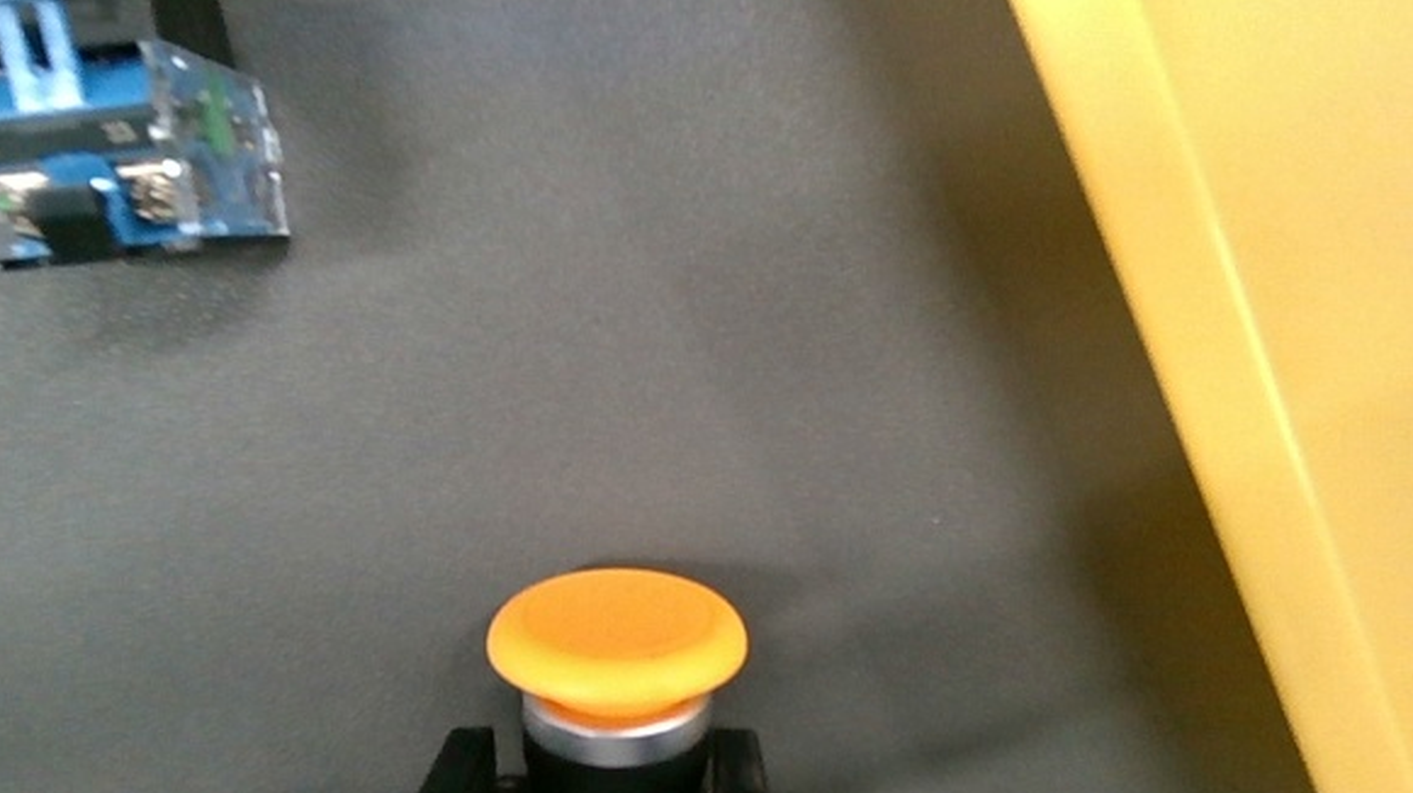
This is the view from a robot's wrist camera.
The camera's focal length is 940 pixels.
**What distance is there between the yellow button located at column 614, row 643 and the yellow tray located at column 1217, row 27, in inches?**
5.2 in.

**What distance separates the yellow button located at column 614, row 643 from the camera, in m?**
0.141 m.

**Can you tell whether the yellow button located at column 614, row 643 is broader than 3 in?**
No.

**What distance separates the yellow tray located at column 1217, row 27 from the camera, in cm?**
14.3 cm.

